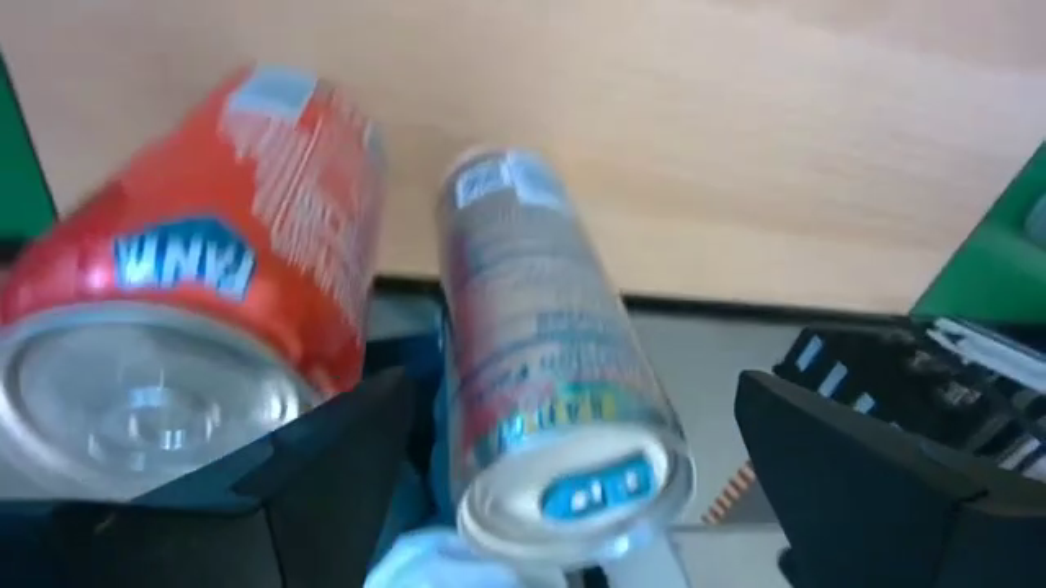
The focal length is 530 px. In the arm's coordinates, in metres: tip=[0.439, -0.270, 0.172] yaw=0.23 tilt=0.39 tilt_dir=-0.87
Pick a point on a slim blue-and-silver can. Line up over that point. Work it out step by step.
Slim blue-and-silver can: pixel (548, 392)
Going straight down, the gripper lands at: (576, 391)
Error right in the image ≈ -0.007 m
Error up in the image ≈ 0.005 m
Image right, in the arm's axes = (cos(yaw), sin(yaw)) = (cos(0.23), sin(0.23)) = (0.974, 0.228)
Image up, in the arm's axes = (-sin(yaw), cos(yaw)) = (-0.228, 0.974)
Move = error right · image right + error up · image up = -0.007 · (0.974, 0.228) + 0.005 · (-0.228, 0.974) = (-0.008, 0.003) m
Goal = tip + move = (0.439, -0.270) + (-0.008, 0.003) = (0.431, -0.267) m
Distance to move = √((-0.008)² + 0.003²) = 0.009 m
Already lined up (within 0.02 m)? 0.009 < 0.02, so yes
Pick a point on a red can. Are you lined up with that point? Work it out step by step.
Red can: pixel (188, 351)
Going straight down, the gripper lands at: (576, 391)
Error right in the image ≈ -0.069 m
Error up in the image ≈ 0.019 m
Image right, in the arm's axes = (cos(yaw), sin(yaw)) = (cos(0.23), sin(0.23)) = (0.974, 0.228)
Image up, in the arm's axes = (-sin(yaw), cos(yaw)) = (-0.228, 0.974)
Move = error right · image right + error up · image up = -0.069 · (0.974, 0.228) + 0.019 · (-0.228, 0.974) = (-0.072, 0.003) m
Goal = tip + move = (0.439, -0.270) + (-0.072, 0.003) = (0.367, -0.267) m
Distance to move = √((-0.072)² + 0.003²) = 0.072 m
Lined up (within 0.02 m)? 0.072 ≥ 0.02, so no
